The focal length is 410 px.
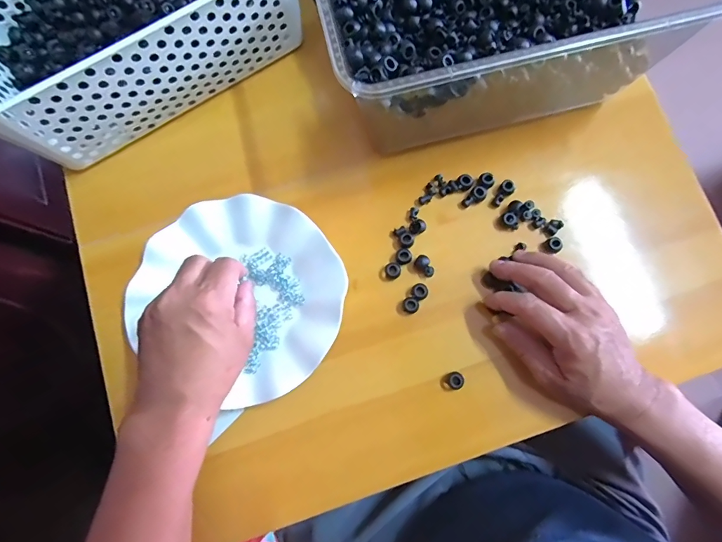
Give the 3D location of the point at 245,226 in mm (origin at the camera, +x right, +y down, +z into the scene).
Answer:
(-107, -42, 392)

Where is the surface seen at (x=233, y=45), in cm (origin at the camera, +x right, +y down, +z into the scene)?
(-11.4, -20.4, 37.9)

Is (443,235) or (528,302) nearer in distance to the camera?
(528,302)

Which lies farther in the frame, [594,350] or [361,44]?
[361,44]

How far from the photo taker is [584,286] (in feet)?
1.066

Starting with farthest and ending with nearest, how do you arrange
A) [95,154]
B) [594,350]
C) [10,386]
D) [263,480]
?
[10,386] → [95,154] → [263,480] → [594,350]

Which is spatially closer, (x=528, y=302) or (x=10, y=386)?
(x=528, y=302)

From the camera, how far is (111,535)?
27.6 centimetres

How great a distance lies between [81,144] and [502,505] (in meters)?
0.530

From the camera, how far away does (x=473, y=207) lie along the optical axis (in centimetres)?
39.3

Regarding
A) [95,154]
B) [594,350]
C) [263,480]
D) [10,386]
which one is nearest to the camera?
[594,350]

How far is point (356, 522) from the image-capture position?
1.279 ft

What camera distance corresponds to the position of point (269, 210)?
0.386 meters

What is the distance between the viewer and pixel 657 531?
38.9 centimetres

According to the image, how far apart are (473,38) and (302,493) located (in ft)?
1.403

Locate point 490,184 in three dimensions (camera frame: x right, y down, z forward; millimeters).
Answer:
(127, -84, 387)

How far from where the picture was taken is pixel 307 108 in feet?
1.397

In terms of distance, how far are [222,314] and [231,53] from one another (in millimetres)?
246

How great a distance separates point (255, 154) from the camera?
420 mm

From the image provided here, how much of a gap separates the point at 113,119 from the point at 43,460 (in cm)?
49.7

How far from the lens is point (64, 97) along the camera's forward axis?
0.337m

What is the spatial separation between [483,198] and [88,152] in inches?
14.84

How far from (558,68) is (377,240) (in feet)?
0.690
